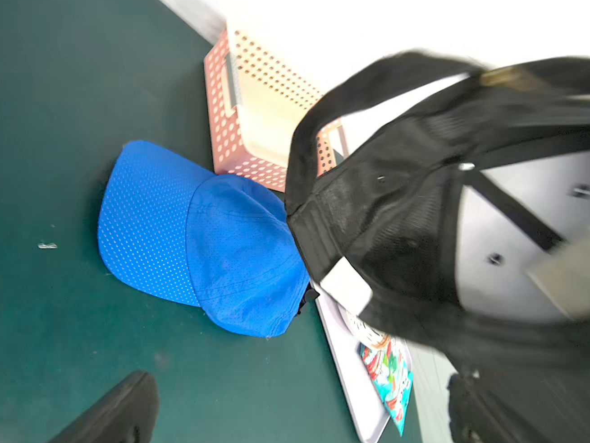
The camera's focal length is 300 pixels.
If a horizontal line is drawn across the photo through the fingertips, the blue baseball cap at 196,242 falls above it.
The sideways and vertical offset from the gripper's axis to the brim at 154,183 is 15.3 centimetres left and 2.5 centimetres down.
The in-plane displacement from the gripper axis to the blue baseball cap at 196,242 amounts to 11.4 centimetres left and 8.2 centimetres down.
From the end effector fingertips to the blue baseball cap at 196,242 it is 26.2 centimetres.
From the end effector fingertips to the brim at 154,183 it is 28.3 centimetres.
